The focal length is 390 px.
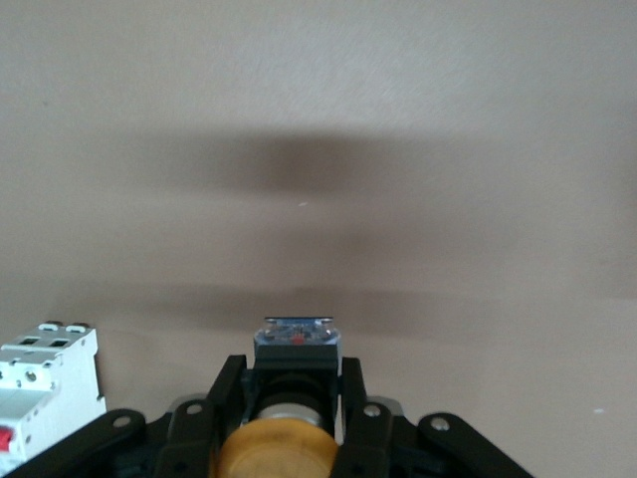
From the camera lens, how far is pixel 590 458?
263 millimetres

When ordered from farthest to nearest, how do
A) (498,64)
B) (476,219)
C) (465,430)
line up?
(476,219)
(498,64)
(465,430)

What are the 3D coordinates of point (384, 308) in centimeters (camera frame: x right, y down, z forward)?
(3.8, 4.1, 23.2)

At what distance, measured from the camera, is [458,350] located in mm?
240

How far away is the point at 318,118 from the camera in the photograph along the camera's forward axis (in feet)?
0.661

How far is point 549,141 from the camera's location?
20.3 cm

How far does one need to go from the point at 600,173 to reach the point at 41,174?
0.308 meters

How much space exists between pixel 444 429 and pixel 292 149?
15.1 cm

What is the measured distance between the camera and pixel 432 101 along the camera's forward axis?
0.198 metres

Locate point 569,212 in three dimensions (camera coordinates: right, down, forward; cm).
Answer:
(13.9, -1.6, 21.4)

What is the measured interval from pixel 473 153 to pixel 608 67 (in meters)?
0.076

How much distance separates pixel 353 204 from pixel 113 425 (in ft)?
0.493

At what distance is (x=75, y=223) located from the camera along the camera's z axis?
0.722 feet

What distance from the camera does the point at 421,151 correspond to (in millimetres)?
206

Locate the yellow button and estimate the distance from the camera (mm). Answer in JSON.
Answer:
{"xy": [277, 452], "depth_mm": 104}

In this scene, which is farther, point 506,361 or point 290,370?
point 506,361

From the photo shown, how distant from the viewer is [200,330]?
23.9 centimetres

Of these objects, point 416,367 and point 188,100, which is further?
point 416,367
